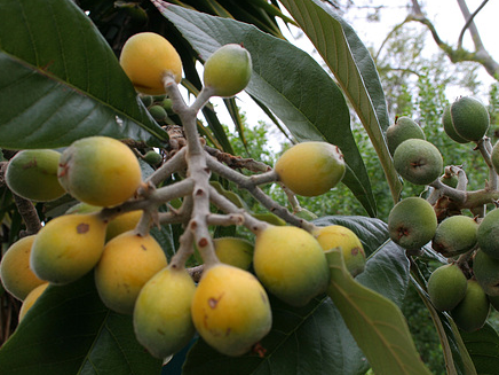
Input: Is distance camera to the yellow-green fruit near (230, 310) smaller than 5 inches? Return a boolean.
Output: False
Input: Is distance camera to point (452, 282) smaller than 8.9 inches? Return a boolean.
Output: False
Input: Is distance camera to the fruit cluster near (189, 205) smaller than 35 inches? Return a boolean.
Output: True
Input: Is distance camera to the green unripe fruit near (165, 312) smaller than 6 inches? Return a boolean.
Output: False
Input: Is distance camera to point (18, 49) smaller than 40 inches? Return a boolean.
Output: True
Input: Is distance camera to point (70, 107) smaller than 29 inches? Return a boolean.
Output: True
